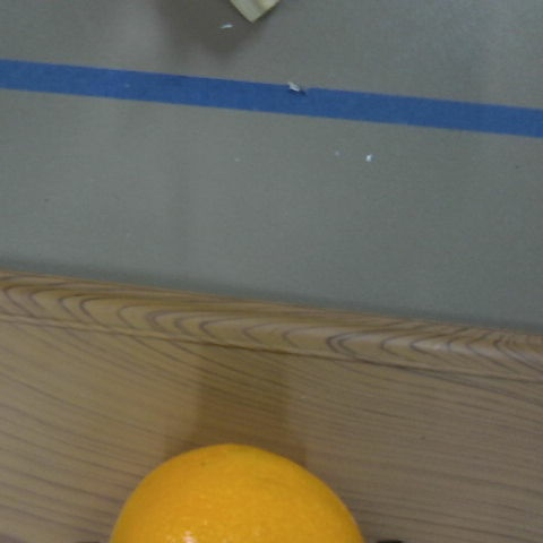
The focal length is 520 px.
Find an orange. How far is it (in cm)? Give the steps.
Position in the image: (217, 492)
Opposite edges: (132, 493), (334, 493)
Size in pixels = 334 − 132 = 202 px
Actual size ≈ 5.4 cm
Depth = focal length × actual size ÷ size in pixels = 520 × 5.4 ÷ 202 = 13.9 cm
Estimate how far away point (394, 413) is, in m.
0.172
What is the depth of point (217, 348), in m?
0.170
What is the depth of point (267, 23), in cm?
18.3
